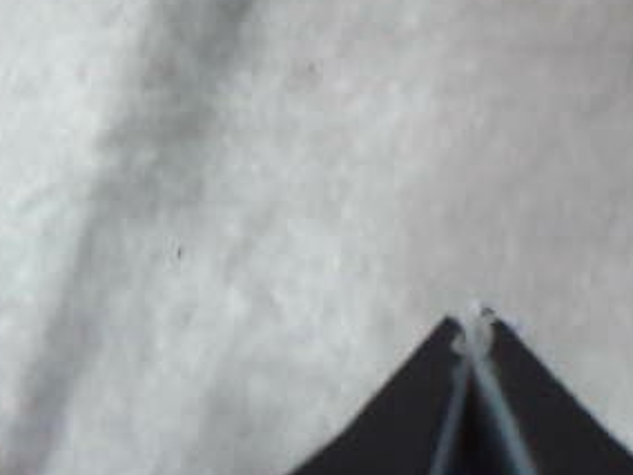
which one is more distant the surface at (466, 458) or the surface at (288, 5) Answer: surface at (288, 5)
Is the surface at (103, 324) or is the surface at (478, 297) the farther one from the camera? Answer: surface at (103, 324)
In this picture, how far from the camera is the surface at (380, 224)? In meters, please. Answer: 0.456
camera distance: the surface at (344, 114) less than the surface at (217, 45)? Return a boolean. Answer: True
The surface at (466, 458) from the surface at (344, 114), distance? In meters, please. Answer: 0.383
Distance between the surface at (217, 45) and the surface at (288, 5) please
In meters, please. Answer: 0.058
